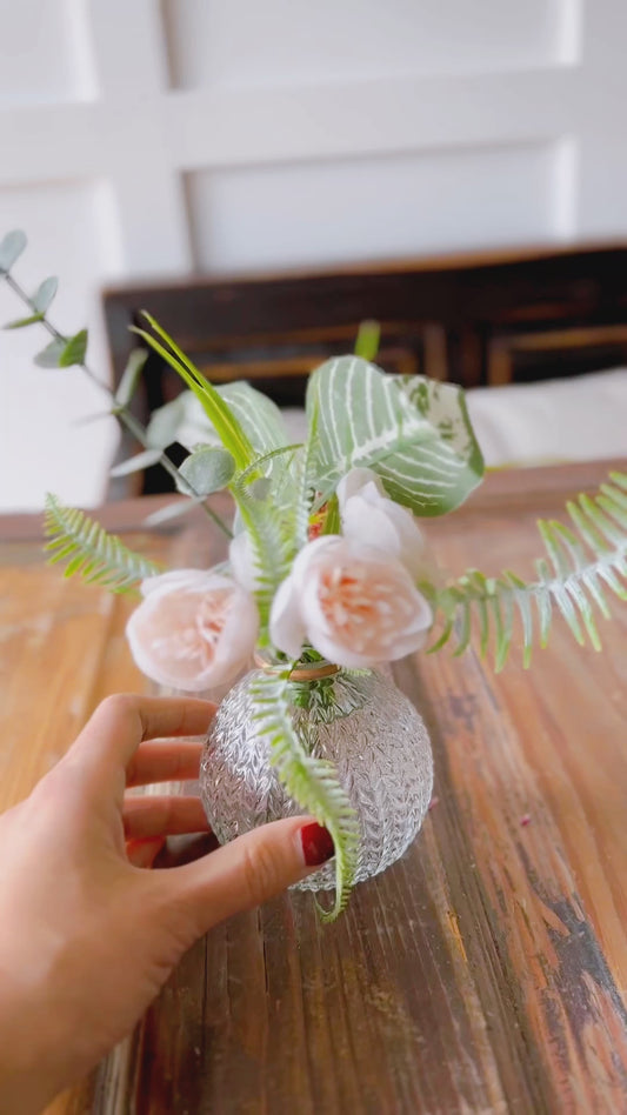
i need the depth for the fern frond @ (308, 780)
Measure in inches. Roughly 20.5 in.
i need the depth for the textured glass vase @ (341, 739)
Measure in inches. Roughly 24.2 in.
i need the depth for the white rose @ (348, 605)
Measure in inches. Roughly 19.7 in.
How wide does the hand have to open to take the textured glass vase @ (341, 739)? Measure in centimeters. Roughly 9.8 cm.
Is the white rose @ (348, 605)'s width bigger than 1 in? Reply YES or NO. YES.
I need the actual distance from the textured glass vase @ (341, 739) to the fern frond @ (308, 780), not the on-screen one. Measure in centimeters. Roughly 9.5 cm.
